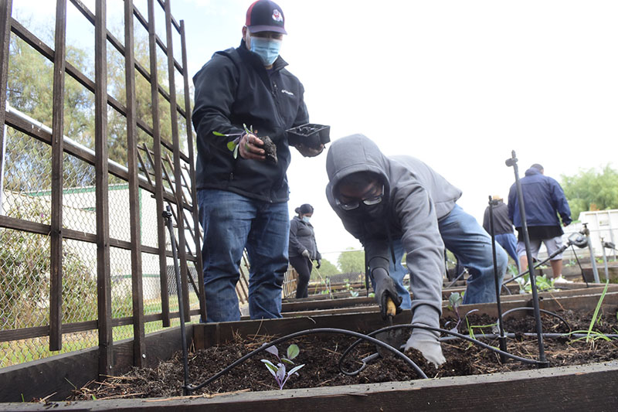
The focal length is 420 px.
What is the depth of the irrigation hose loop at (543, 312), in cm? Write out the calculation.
Endpoints: (502, 313), (571, 328)
Physical size ~ 29.3 cm
Apparent size = sqrt((571 - 502)**2 + (328 - 313)**2) = 71 px
Distance = focal length * physical size / apparent size = 420 * 29.3 / 71 = 173.3 cm
